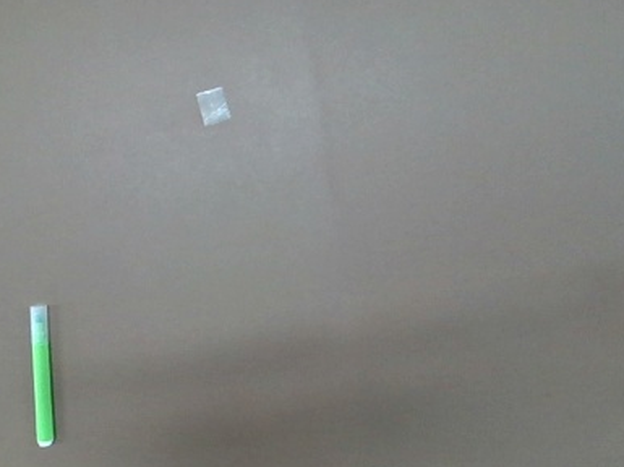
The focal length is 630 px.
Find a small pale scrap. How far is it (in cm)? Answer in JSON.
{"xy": [213, 106], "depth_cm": 56.2}
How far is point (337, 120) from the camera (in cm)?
55.6
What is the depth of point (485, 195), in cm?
55.3
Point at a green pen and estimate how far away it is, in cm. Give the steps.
Location: (41, 312)
Opposite edges: (38, 305), (46, 446)
Size in the image = sqrt((46 - 38)**2 + (446 - 305)**2) = 141 px
Physical size ~ 13.3 cm
Depth = focal length * physical size / size in the image = 630 * 13.3 / 141 = 59.4 cm
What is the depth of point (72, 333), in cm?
58.5
